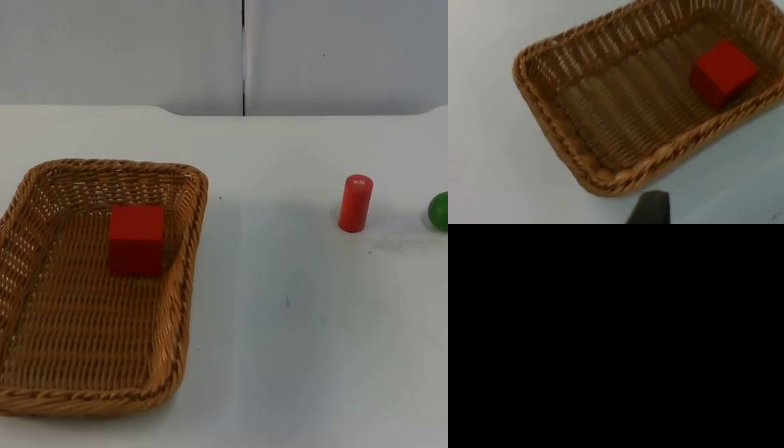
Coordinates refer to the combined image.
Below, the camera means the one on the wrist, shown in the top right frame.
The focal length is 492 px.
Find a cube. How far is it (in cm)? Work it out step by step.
Pixel: (723, 72)
Edges: (698, 93), (743, 53)
Span in pixels = sqrt((743 - 698)**2 + (93 - 53)**2) = 60 px
Actual span ~ 6.7 cm
Depth = focal length * actual span / span in pixels = 492 * 6.7 / 60 = 54.9 cm
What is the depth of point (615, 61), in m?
0.571
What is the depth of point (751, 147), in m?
0.541
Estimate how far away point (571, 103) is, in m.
0.540
